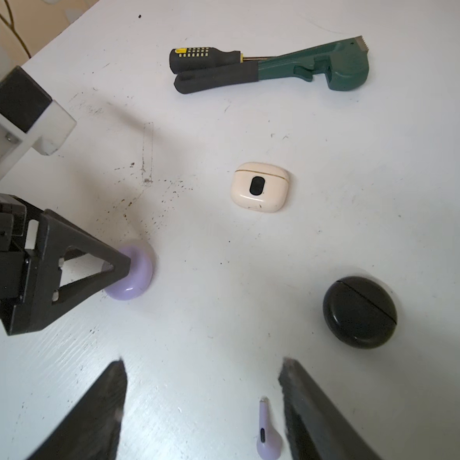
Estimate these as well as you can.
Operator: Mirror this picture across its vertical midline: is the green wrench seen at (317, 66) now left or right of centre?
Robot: left
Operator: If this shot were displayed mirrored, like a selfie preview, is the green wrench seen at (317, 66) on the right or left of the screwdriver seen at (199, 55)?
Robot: left
